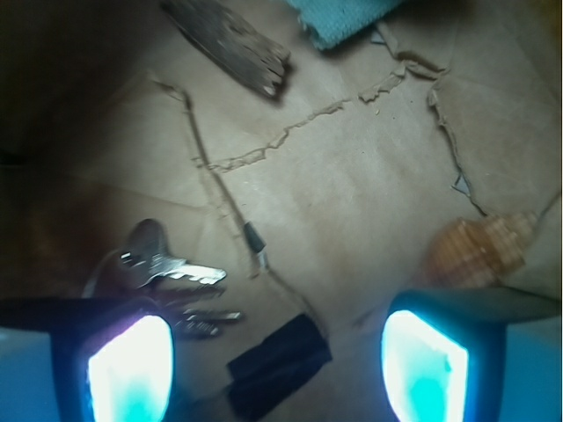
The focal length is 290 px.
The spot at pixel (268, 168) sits 0.14m from the camera.
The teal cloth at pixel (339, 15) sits 0.11m from the camera.
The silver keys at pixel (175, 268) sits 0.14m from the camera.
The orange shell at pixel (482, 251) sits 0.10m from the camera.
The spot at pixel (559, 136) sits 0.12m from the camera.
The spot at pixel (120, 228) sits 0.15m from the camera.
